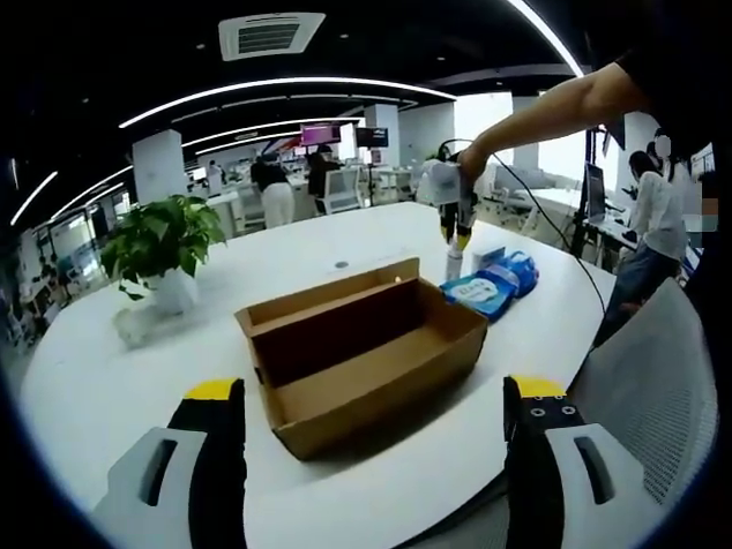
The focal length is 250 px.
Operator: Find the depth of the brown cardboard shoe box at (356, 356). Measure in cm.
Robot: around 37.4 cm
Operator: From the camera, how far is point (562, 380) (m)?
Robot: around 0.263 m
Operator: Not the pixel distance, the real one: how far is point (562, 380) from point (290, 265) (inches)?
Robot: around 28.1 in
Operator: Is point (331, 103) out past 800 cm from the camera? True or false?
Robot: false
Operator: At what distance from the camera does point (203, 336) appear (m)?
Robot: around 0.427 m
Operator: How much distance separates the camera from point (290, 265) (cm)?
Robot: around 70.0 cm
